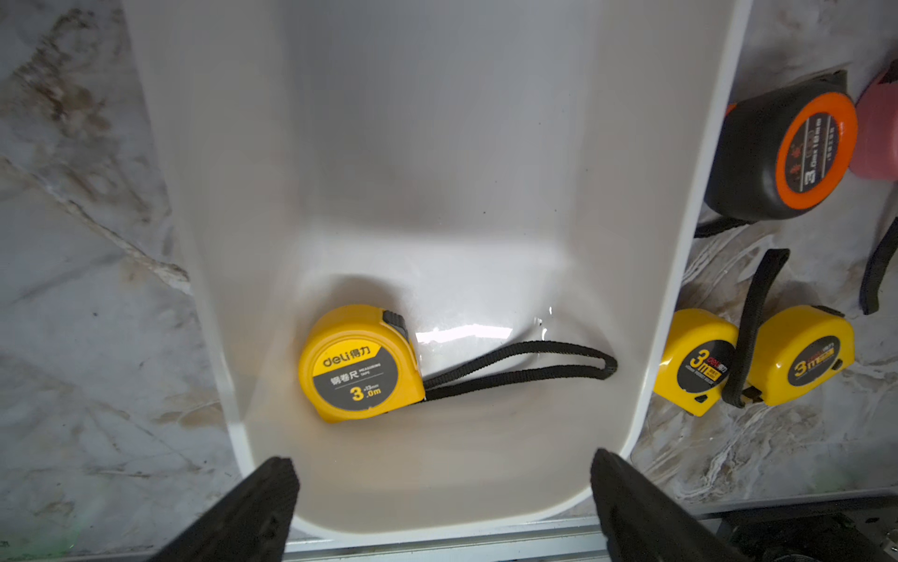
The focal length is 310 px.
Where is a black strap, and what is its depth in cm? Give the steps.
Pixel: (559, 371)
Opposite edges: (436, 376), (608, 355)
Span in pixels = √((608 − 436)² + (376 − 355)²) = 173 px
Physical span ≈ 9.2 cm
Depth = focal length × physical span ÷ span in pixels = 310 × 9.2 ÷ 173 = 16.5 cm
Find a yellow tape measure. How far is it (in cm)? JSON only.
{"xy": [787, 356], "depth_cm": 19.0}
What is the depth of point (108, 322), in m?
0.155
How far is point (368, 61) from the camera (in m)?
0.134
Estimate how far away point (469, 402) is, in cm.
19.1
